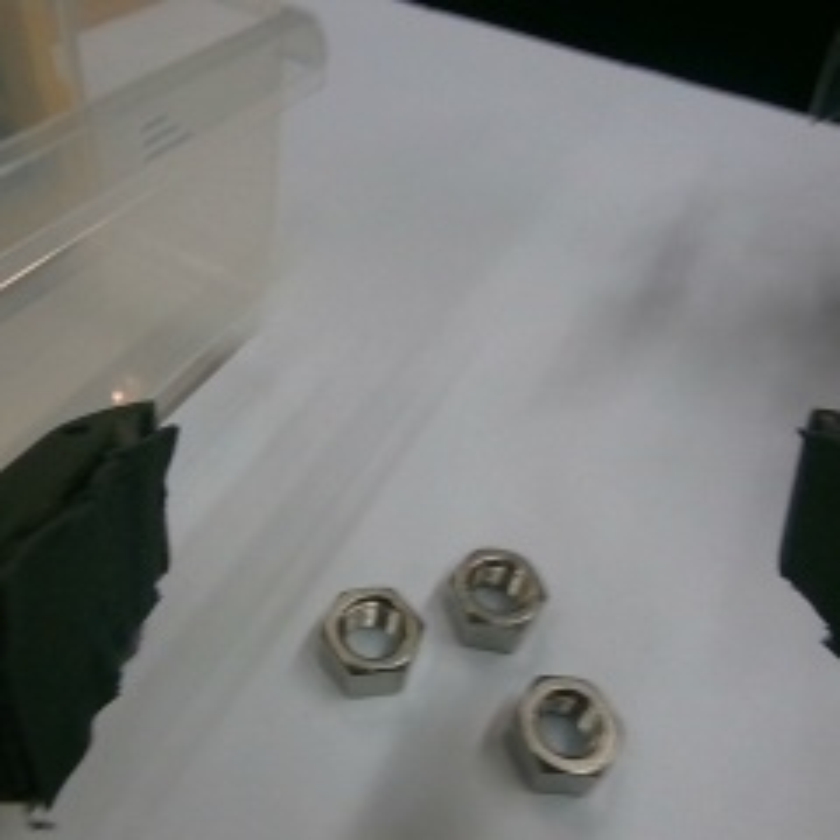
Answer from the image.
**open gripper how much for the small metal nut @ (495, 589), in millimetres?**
I'd say 22 mm.

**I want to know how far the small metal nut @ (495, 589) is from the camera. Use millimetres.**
That's 186 mm.

